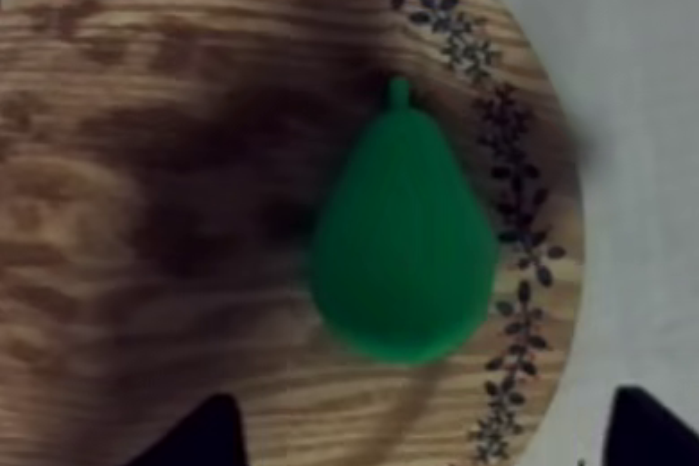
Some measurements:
how wide is the green pear-shaped toy fruit, more than 10 centimetres?
[1] Yes [2] No
-> 2
